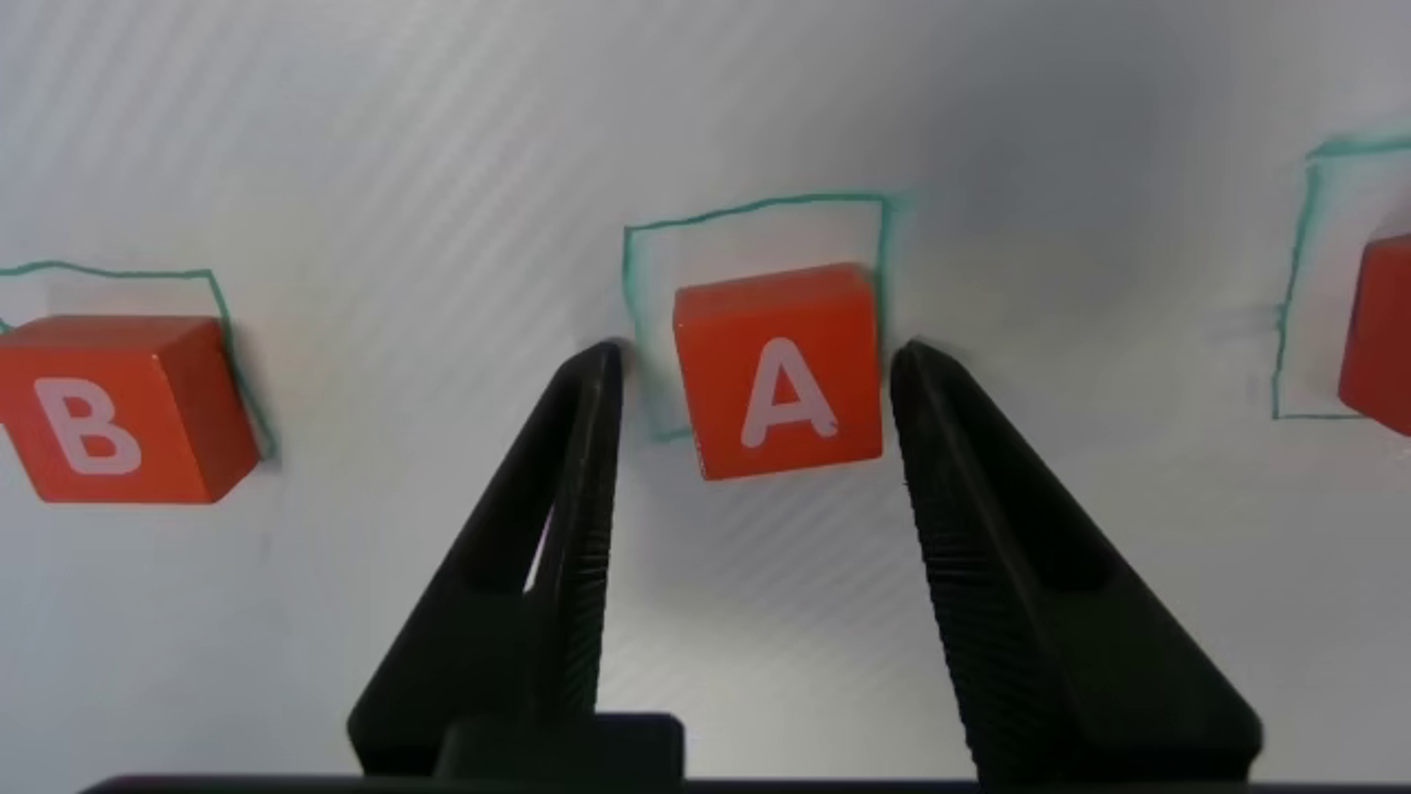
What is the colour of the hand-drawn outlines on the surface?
Green.
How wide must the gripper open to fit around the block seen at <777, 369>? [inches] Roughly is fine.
approx. 1 inch
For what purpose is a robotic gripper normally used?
Grasping and moving objects.
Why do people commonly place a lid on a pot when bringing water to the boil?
A lid retains heat, so the water boils sooner.
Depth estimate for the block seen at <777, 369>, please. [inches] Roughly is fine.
approx. 4 inches
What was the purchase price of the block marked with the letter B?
The photo cannot show its price.
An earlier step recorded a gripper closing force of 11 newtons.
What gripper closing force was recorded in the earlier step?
11 newtons.
